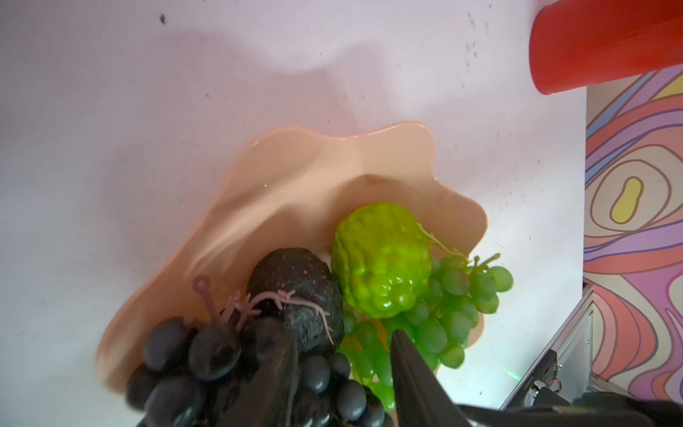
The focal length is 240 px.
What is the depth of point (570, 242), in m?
0.468
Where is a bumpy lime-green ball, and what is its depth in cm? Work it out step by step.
Location: (381, 259)
Edges: (342, 220), (418, 297)
Size in pixels = sqrt((418 - 342)**2 + (297 - 220)**2) = 108 px
Physical size ~ 6.8 cm
Depth = focal length * physical size / size in pixels = 240 * 6.8 / 108 = 15.1 cm
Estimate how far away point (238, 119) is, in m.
0.157
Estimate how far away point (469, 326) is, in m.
0.168
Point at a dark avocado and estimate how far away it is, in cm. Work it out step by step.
Location: (295, 288)
Edges: (263, 259), (342, 338)
Size in pixels = sqrt((342 - 263)**2 + (338 - 259)**2) = 112 px
Physical size ~ 6.8 cm
Depth = focal length * physical size / size in pixels = 240 * 6.8 / 112 = 14.6 cm
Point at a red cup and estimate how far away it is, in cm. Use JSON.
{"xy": [605, 45], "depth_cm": 26.0}
